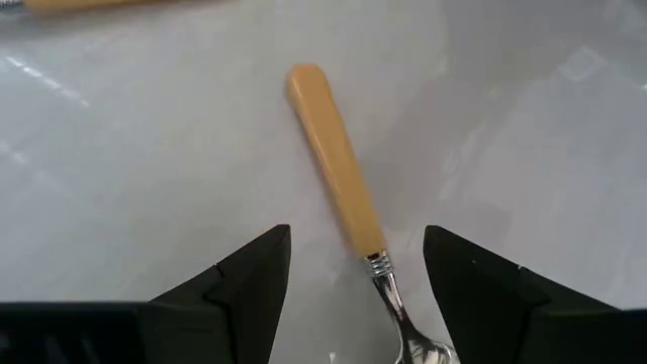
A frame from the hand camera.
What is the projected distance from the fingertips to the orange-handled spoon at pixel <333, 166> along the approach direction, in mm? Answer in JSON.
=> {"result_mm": 34}
